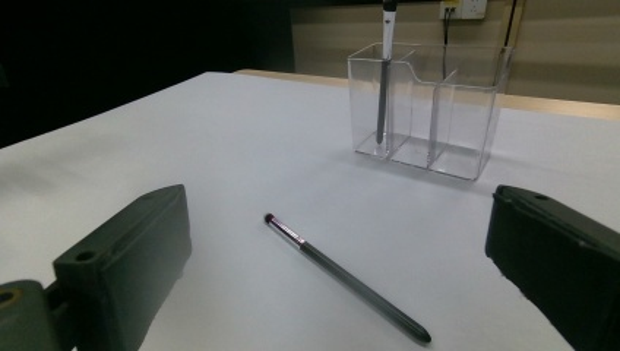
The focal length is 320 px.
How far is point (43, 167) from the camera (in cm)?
40.5
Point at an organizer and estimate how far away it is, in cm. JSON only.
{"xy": [433, 125], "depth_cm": 27.3}
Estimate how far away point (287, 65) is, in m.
1.453
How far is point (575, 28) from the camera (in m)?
1.111
